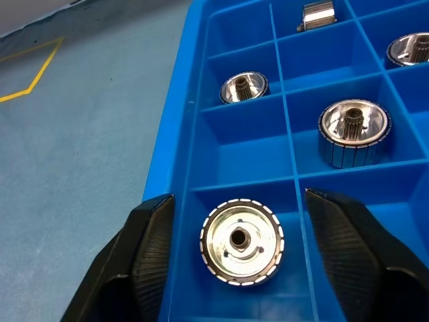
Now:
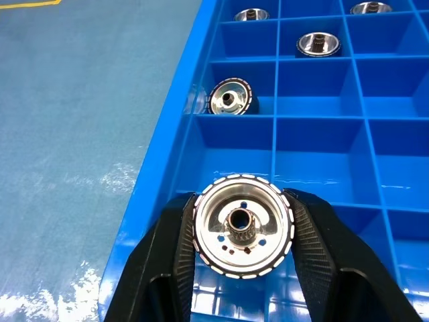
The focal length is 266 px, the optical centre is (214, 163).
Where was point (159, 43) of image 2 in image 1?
[143, 131]
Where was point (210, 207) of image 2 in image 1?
moved
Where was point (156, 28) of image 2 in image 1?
[139, 109]
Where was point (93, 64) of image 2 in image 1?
[69, 171]
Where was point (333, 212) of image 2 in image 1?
on the gripper
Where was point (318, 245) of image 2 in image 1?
on the gripper
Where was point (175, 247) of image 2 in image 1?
on the gripper
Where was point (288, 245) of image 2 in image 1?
on the gripper
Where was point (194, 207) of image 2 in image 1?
on the gripper
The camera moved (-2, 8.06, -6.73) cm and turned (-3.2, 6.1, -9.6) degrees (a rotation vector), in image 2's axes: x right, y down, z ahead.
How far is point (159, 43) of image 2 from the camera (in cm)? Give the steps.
Match in image 1: (143, 131)
Lens distortion: small
Corrected for the turn = (143, 131) rotated by (3.2, -6.1, 9.6) degrees = (119, 100)
Shift in y = 100 - 43 = 57 px
Pixels from centre = 100 - 163 = -63 px
Depth = (focal length * move down - pixels from centre * move ahead) / shift = (266 * 8.06 - (-63) * (-6.73)) / 57 = (2143.96 - 423.99) / 57 = 1719.97 / 57 = 30.2 cm
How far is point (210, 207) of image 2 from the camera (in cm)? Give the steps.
Match in image 1: it moved, so can't triangulate
Depth by eye ≈ 10.1 cm
